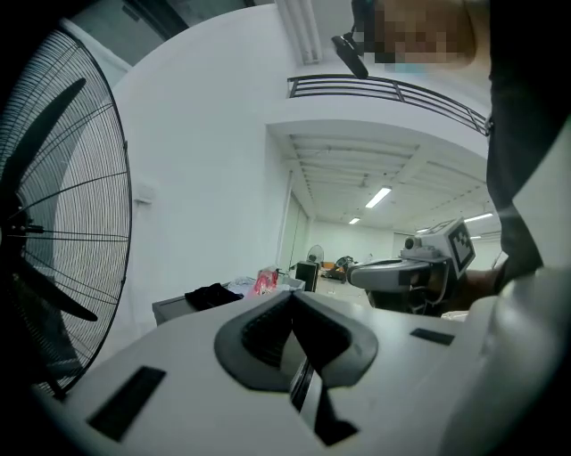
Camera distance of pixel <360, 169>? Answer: approx. 2.16 m
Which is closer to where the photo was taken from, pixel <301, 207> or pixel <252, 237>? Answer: pixel <252, 237>
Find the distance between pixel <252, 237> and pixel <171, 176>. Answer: approx. 1.01 m
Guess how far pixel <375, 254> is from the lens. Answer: approx. 4.76 m
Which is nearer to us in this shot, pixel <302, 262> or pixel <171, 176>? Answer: pixel <171, 176>
